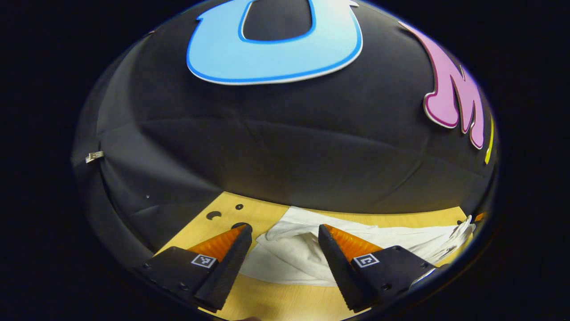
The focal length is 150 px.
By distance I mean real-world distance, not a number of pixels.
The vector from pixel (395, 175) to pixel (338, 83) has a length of 22.2 centimetres.
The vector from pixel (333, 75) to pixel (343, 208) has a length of 34.5 centimetres.
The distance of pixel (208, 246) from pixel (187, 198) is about 41.5 centimetres.
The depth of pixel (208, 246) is 8.8 centimetres.
